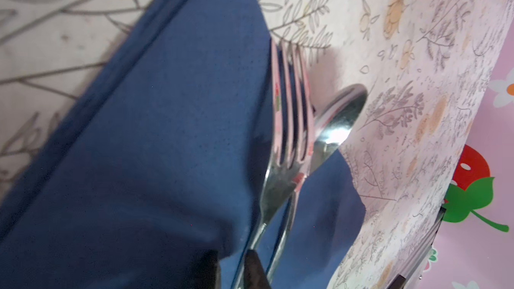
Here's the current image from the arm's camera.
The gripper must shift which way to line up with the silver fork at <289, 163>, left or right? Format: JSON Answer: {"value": "right"}
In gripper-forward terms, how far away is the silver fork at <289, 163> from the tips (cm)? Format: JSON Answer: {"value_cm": 1.3}
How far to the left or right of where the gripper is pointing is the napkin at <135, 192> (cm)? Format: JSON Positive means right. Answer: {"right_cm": -2.5}
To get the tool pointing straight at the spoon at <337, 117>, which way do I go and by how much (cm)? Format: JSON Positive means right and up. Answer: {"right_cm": 4.1, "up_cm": 4.3}
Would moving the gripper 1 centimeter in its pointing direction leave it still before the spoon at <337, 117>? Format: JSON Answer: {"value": true}
